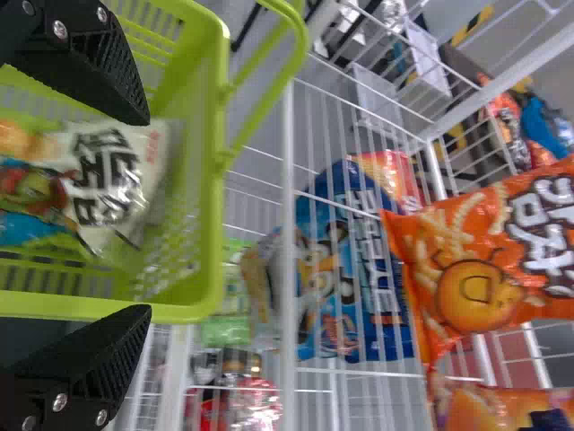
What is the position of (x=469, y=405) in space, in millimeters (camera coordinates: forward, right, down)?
(284, 145, 156)

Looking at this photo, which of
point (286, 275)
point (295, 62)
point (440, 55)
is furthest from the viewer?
point (440, 55)

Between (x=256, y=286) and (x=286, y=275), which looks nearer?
(x=286, y=275)

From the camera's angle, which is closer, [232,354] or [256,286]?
[256,286]

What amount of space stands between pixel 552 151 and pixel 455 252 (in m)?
1.40

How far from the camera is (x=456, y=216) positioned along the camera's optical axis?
1.125 ft

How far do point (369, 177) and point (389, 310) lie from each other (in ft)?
0.57

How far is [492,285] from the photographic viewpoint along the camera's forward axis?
30.9 cm

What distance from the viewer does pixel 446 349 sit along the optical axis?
13.44 inches

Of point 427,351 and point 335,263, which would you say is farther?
point 335,263

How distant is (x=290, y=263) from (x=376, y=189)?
0.689 ft

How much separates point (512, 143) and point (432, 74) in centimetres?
85.8

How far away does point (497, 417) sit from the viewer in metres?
0.27

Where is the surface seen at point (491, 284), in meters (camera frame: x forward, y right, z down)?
(0.310, 0.176, 0.063)

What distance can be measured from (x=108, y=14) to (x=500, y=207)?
338 mm

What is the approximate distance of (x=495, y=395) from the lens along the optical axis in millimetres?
281

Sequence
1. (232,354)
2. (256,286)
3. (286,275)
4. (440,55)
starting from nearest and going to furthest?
(286,275), (256,286), (232,354), (440,55)

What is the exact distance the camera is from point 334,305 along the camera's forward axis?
43.9cm

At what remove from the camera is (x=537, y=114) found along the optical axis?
141.6 centimetres

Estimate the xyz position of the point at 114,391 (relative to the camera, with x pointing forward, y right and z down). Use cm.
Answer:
(11.5, -5.8, 5.9)

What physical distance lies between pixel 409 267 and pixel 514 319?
0.332 ft

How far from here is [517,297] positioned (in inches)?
11.99

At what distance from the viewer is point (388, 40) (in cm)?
281.1
